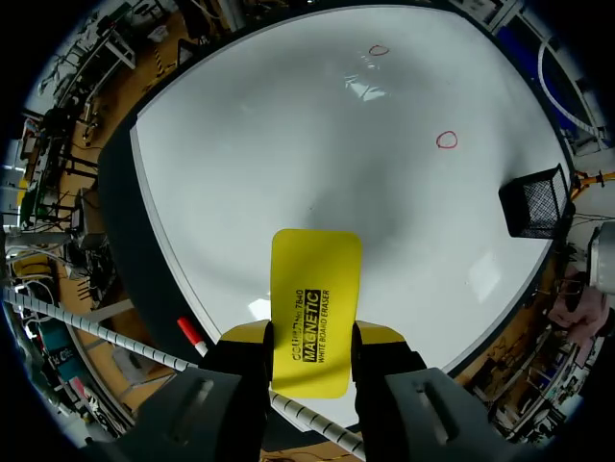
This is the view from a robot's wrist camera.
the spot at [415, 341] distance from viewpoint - 18.8 cm
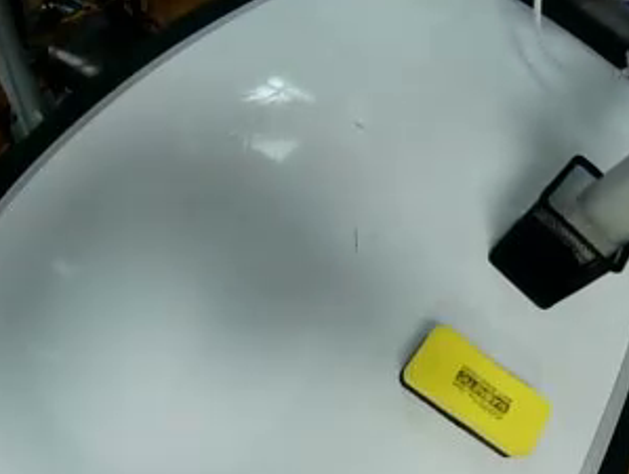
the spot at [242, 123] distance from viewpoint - 41.1 cm
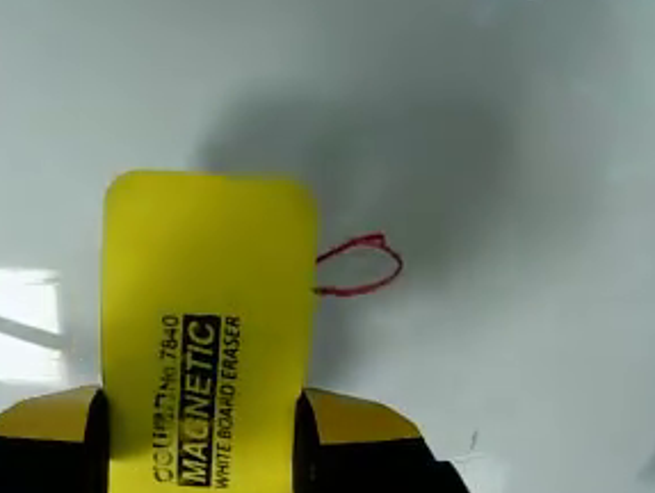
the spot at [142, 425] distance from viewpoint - 9.3 cm
